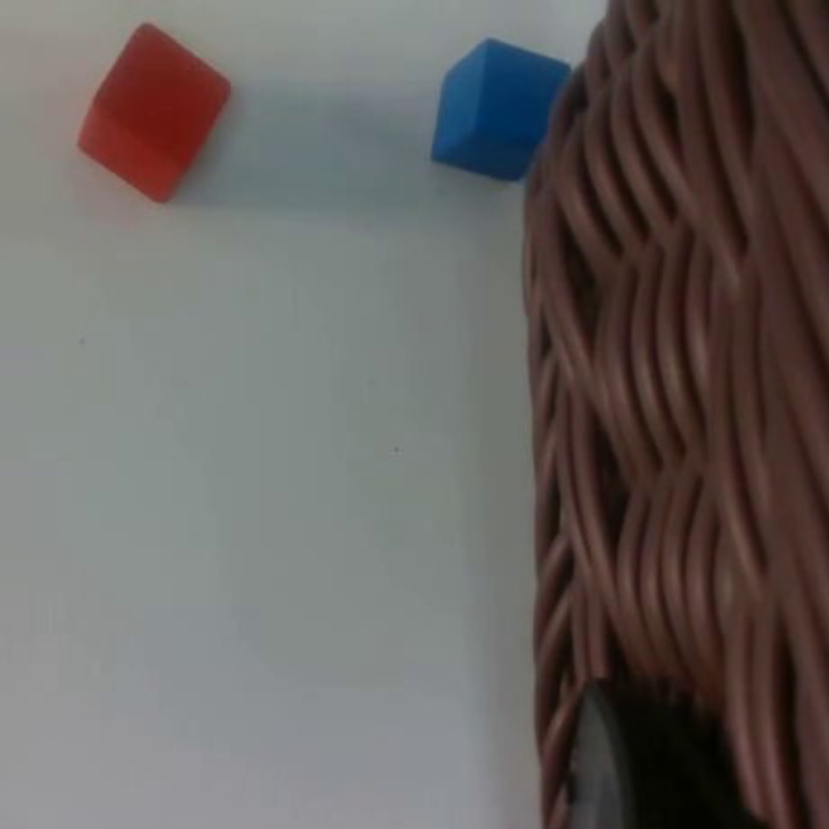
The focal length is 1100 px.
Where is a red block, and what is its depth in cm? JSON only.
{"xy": [154, 109], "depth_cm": 29.0}
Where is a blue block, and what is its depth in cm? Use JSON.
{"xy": [498, 109], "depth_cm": 32.5}
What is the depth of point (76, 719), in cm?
28.9
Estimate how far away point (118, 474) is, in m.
0.303
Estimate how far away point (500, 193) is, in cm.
35.7
